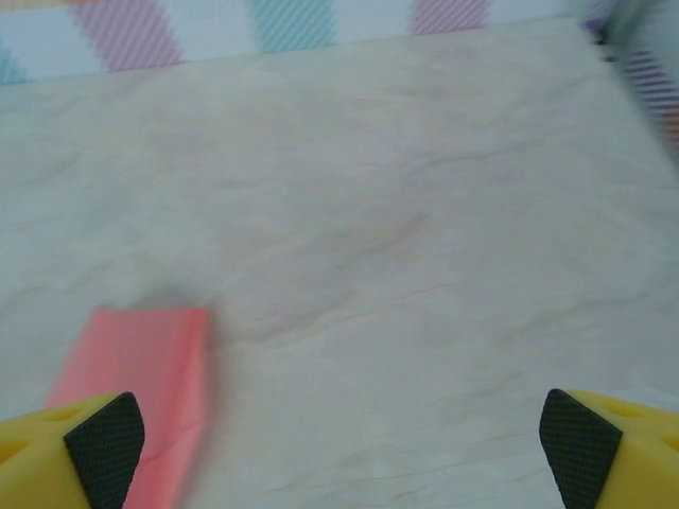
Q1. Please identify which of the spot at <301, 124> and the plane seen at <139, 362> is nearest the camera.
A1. The plane seen at <139, 362>

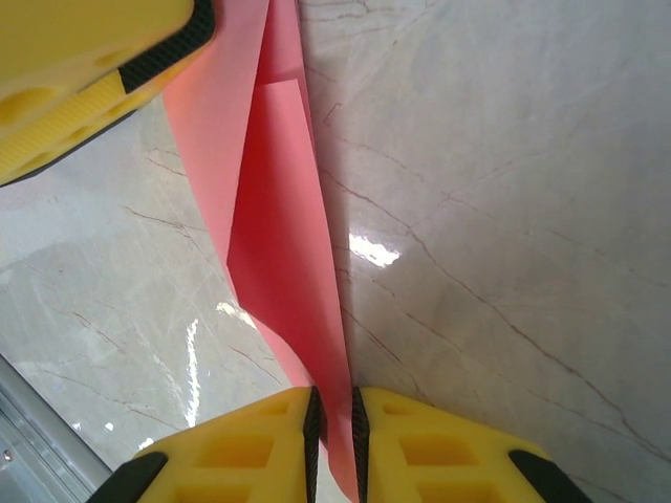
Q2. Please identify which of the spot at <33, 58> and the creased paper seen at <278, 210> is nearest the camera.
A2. The spot at <33, 58>

